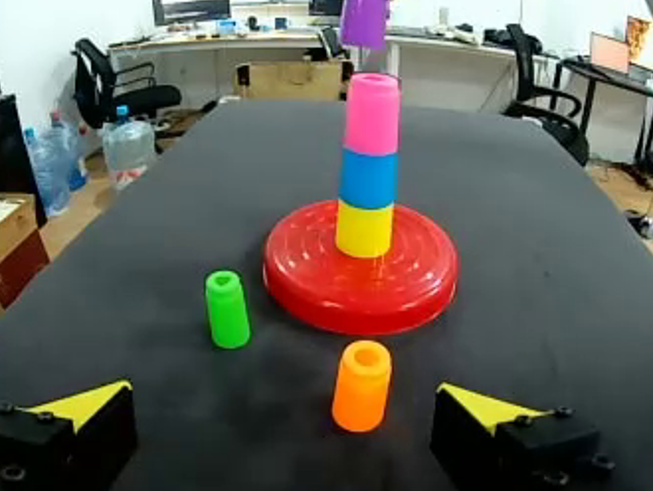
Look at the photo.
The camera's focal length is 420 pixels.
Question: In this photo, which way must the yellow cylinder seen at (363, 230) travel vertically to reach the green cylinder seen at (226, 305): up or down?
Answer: Down.

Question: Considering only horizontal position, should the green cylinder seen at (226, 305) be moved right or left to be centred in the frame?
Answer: Right.

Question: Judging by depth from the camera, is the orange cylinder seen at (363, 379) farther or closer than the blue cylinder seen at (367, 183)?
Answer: Closer.

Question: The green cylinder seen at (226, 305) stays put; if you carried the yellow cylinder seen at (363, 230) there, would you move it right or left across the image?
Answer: Left.

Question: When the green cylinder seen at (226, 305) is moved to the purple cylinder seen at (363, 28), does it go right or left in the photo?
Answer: Right.

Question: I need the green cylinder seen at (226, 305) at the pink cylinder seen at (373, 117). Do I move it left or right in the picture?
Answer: Right.

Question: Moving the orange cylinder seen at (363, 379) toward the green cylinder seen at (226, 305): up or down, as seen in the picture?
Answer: Up.

